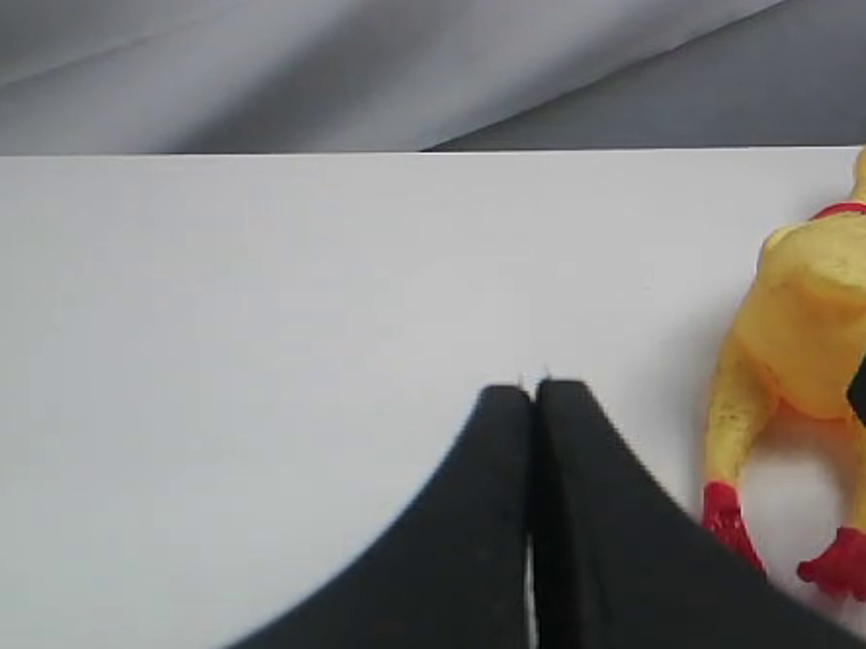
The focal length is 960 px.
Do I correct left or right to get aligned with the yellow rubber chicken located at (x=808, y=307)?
Right
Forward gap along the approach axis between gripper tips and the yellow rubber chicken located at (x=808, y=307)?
About 9.1 inches
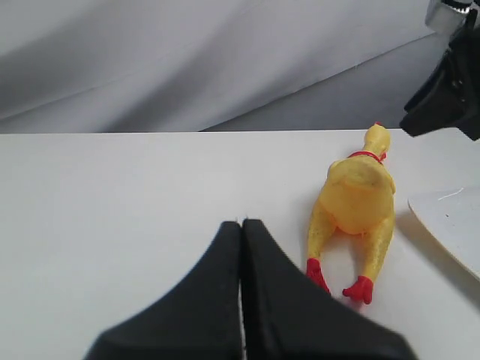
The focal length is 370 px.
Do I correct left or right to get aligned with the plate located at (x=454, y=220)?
Right
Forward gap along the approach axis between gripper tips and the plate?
About 11.1 inches
